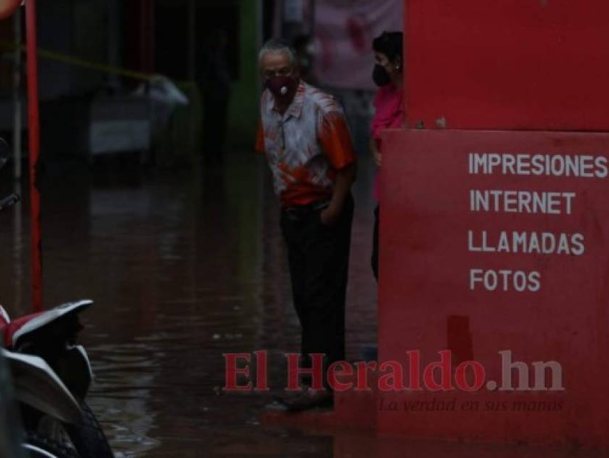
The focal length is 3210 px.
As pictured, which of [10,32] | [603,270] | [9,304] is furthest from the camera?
[10,32]

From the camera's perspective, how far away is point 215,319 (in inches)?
801

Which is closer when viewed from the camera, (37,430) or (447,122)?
(37,430)

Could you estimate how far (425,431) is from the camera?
13984mm

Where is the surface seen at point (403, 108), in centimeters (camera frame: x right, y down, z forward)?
(44, -54, 1449)

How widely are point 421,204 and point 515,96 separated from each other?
0.62 metres

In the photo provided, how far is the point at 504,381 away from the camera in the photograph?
1375 cm

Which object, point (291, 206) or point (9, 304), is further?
point (9, 304)

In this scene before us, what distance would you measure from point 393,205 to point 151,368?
379cm

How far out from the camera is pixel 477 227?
13.7 metres

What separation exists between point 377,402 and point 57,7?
28512mm

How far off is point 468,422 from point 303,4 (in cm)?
3606

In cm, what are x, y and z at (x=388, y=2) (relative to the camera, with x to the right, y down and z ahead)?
(135, -361, 5136)

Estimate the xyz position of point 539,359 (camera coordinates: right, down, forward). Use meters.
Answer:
(1.00, 0.55, 13.64)

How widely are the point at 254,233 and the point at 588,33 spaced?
16.2 m

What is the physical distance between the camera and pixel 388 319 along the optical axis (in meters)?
13.9

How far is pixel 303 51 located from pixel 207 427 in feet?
95.8

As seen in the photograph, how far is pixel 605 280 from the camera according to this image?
1348 cm

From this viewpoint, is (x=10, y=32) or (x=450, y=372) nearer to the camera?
(x=450, y=372)

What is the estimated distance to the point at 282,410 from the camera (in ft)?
48.5

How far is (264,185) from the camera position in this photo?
129 feet

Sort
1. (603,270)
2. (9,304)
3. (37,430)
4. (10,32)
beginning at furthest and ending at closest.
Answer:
1. (10,32)
2. (9,304)
3. (603,270)
4. (37,430)

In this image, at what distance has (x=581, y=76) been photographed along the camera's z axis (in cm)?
1354
